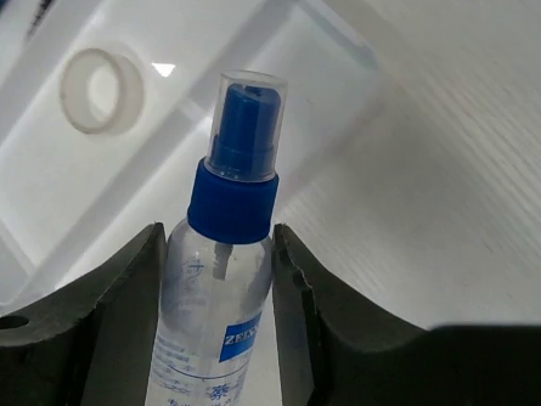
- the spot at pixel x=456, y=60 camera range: 23.2 centimetres
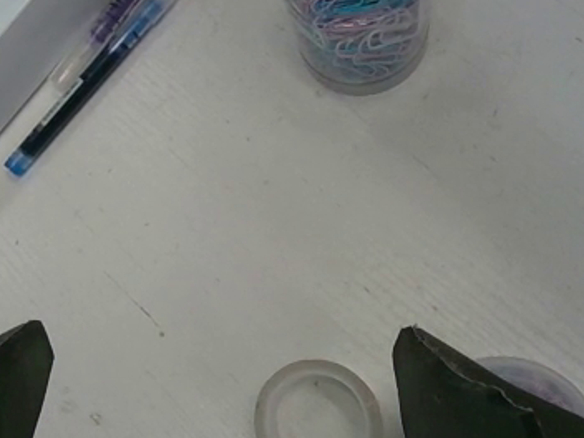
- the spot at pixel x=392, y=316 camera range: 27.5 centimetres
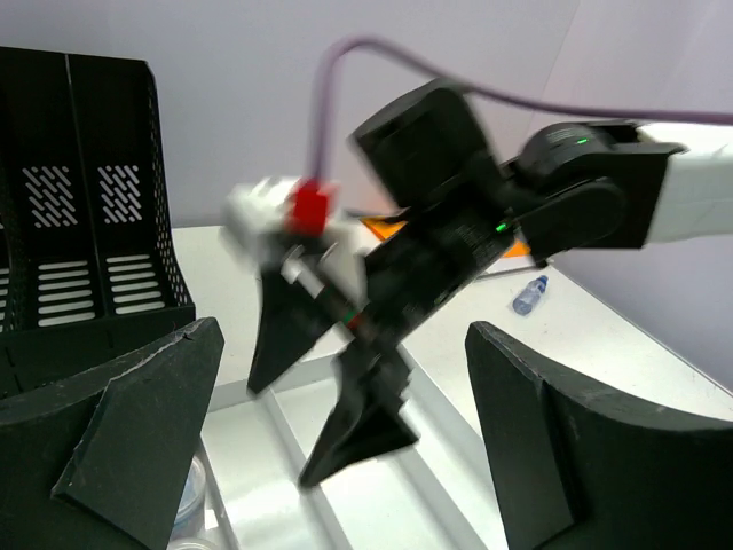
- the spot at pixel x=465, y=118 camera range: 22.6 centimetres
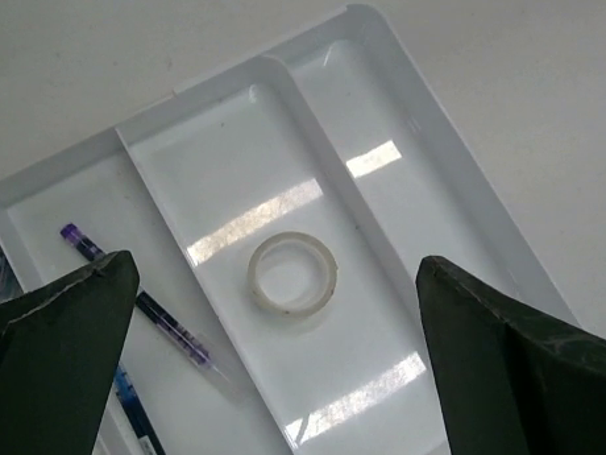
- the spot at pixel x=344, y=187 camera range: 31.9 centimetres
